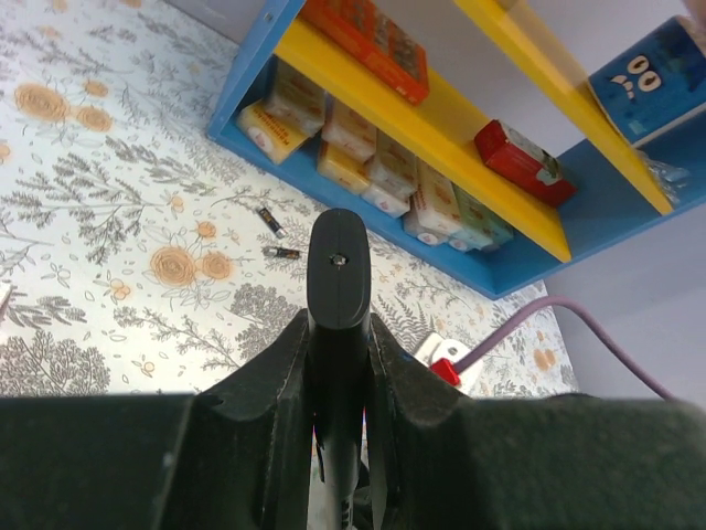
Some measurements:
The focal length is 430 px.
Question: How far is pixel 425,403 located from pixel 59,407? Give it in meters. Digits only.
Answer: 0.053

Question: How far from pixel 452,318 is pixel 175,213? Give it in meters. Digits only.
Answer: 0.399

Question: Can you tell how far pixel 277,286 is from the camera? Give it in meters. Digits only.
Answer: 0.445

